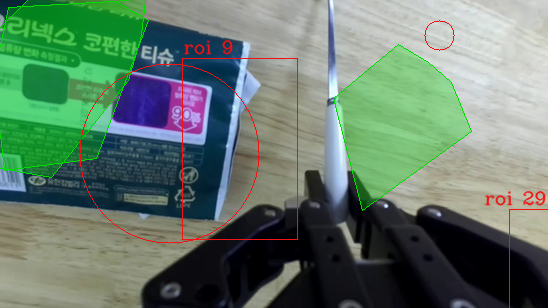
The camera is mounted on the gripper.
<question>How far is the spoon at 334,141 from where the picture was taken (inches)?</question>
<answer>7 in or so.</answer>
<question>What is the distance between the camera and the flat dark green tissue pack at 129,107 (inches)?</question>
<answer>Estimated at 7 in.</answer>
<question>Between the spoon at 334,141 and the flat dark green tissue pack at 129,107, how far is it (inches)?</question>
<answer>4 in or so.</answer>
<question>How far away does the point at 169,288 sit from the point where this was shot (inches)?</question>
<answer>The depth is 3 in.</answer>
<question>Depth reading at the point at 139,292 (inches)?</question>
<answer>About 9 in from the camera.</answer>
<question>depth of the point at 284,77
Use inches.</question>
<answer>Close to 8 in.</answer>
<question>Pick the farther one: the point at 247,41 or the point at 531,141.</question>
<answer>The point at 531,141 is the more distant one.</answer>
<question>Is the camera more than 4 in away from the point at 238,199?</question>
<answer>Yes.</answer>
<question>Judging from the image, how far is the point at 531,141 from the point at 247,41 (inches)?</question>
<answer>About 10 in, straight-line.</answer>
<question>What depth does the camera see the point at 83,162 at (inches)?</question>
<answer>Somewhere near 7 in.</answer>
